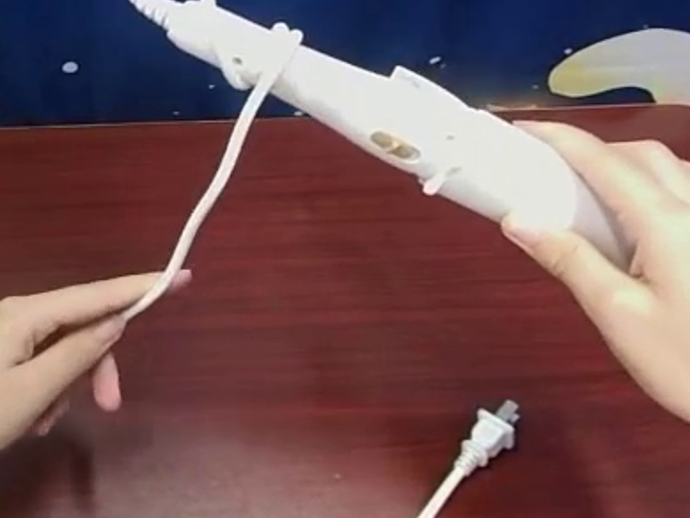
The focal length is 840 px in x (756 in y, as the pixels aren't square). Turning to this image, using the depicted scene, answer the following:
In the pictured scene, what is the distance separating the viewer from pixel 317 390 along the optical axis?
49.9cm

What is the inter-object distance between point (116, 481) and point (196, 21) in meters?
0.265

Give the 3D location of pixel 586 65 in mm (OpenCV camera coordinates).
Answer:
(185, -171, 710)

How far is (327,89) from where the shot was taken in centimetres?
33.9

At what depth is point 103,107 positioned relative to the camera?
2.037 ft

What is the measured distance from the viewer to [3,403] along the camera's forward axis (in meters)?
0.330

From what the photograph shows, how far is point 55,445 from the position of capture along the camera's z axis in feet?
1.462

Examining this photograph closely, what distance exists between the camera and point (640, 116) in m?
0.761

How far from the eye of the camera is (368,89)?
1.152 ft

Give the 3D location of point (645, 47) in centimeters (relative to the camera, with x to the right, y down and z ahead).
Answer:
(22.5, -18.4, 70.5)

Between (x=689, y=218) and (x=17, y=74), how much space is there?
1.449ft

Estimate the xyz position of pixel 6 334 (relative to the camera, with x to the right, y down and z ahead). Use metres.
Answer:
(-0.137, 0.037, 0.334)

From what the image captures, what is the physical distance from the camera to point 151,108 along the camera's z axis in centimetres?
63.0

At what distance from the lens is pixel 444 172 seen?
35.0 centimetres

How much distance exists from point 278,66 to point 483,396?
27.8cm
